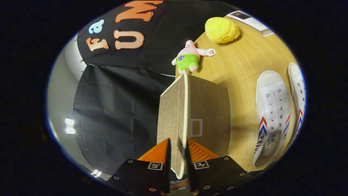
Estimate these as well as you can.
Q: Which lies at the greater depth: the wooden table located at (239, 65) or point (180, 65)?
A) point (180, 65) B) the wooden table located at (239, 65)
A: A
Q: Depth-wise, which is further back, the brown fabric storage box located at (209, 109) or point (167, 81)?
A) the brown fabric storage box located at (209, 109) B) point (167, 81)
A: B
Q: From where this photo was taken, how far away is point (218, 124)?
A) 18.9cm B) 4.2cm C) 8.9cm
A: A
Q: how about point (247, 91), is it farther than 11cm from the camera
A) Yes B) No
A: A
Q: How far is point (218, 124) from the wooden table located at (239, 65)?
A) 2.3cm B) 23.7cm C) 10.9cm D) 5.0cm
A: B
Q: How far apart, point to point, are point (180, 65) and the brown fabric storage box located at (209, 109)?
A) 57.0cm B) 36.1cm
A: B
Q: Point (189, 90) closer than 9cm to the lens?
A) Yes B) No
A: B
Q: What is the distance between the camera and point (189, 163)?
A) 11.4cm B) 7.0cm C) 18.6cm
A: B
